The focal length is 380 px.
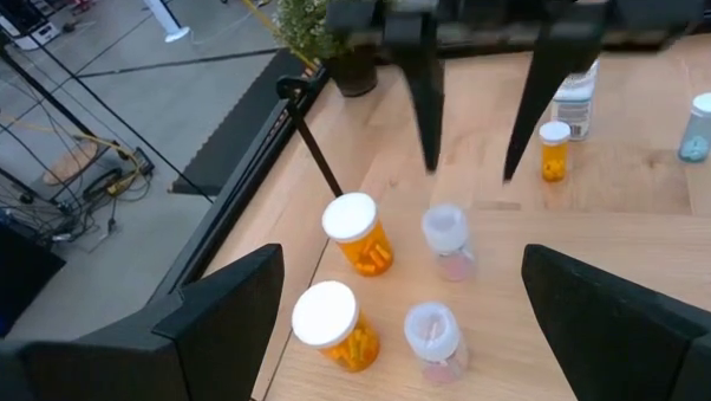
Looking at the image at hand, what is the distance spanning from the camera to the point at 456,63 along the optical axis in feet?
1.94

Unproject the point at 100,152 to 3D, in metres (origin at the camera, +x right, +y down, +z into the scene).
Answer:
(-1.682, -0.320, 2.556)

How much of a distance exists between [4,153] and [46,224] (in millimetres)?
620

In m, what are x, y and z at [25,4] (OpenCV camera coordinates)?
(-2.581, -1.534, 3.045)

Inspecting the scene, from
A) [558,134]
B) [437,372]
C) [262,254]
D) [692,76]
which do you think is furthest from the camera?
[692,76]

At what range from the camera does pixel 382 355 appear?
11.35 inches

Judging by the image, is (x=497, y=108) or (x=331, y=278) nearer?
(x=331, y=278)

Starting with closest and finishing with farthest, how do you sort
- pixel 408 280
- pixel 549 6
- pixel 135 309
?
pixel 549 6, pixel 408 280, pixel 135 309

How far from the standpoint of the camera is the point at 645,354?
0.06 metres

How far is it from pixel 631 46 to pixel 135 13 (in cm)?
446.1

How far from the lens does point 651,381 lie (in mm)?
63

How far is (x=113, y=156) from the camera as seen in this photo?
105.27 inches

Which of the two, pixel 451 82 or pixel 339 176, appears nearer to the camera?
pixel 339 176

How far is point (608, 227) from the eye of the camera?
0.29m

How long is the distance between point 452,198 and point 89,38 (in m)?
4.08

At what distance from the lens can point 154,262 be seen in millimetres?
1846

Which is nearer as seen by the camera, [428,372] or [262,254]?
[262,254]

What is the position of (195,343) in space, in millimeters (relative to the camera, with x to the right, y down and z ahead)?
(-27, 24, 65)

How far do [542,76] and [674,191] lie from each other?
9.99 inches

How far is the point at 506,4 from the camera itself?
19.2 cm

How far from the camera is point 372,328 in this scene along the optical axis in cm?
29.4

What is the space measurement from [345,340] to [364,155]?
0.31 m

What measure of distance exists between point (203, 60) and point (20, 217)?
6.184 feet
